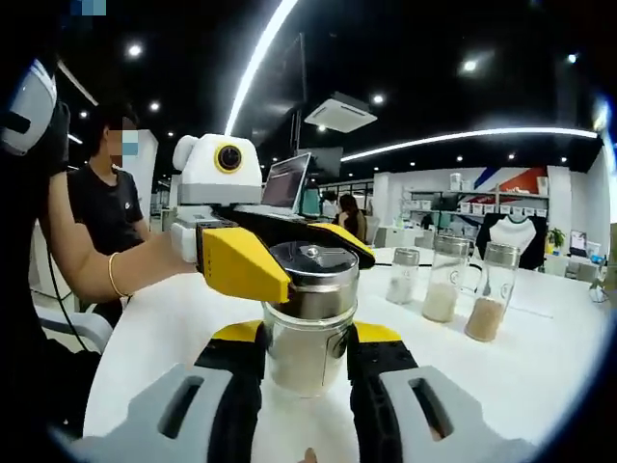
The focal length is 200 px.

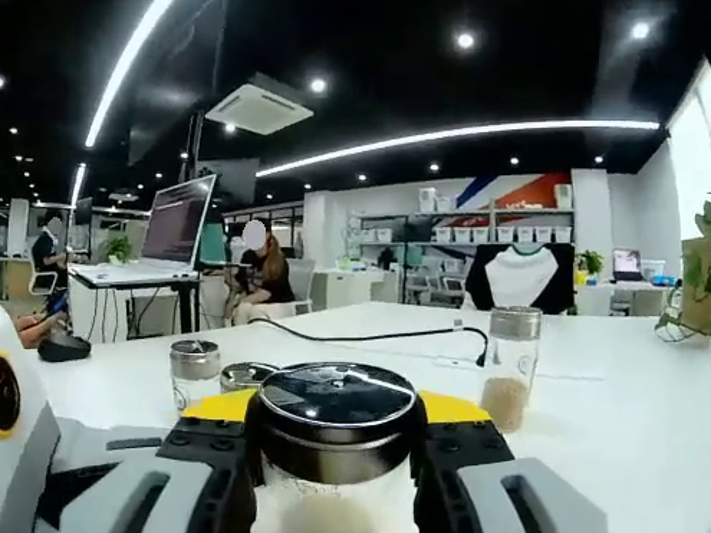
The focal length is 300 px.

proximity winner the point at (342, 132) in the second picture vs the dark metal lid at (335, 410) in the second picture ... The dark metal lid at (335, 410) in the second picture.
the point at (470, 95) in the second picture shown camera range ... 3.10 meters.
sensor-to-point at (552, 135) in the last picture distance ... 3.68 meters.
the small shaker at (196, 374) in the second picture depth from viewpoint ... 0.20 meters.
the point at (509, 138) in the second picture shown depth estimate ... 4.10 meters.
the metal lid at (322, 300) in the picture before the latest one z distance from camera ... 0.08 meters.
